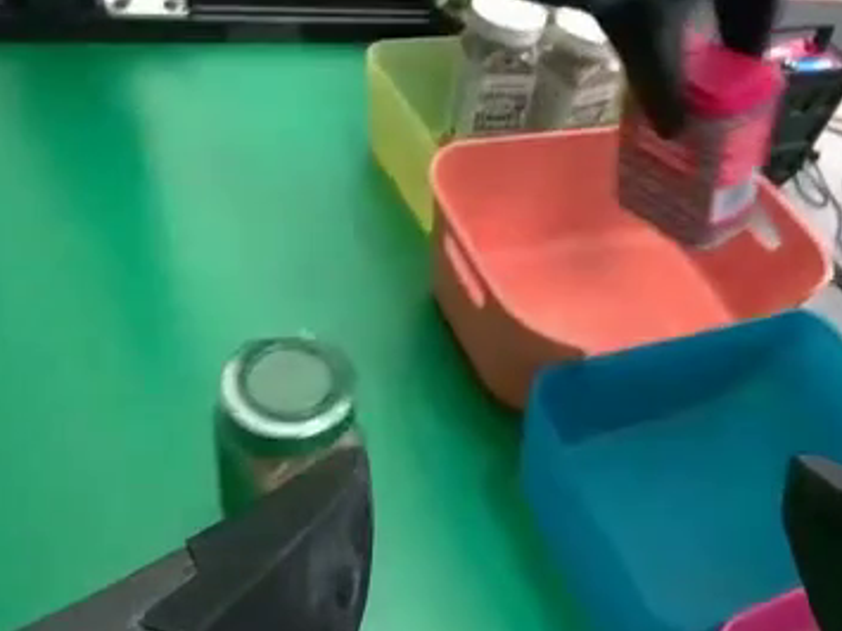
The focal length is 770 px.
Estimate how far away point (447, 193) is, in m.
0.41
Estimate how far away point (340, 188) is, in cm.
49.2
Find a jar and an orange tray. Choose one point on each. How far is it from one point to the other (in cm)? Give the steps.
Jar: pixel (501, 22), depth ≈ 46.8 cm
Orange tray: pixel (565, 285), depth ≈ 47.5 cm
Offset across the image ≈ 16.5 cm
Depth offset = 47.5 - 46.8 = 0.7 cm
Straight-line distance = √(offset across the image² + depth offset²) = √(16.5² + 0.7²) = 16.5 cm
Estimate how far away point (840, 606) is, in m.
0.09
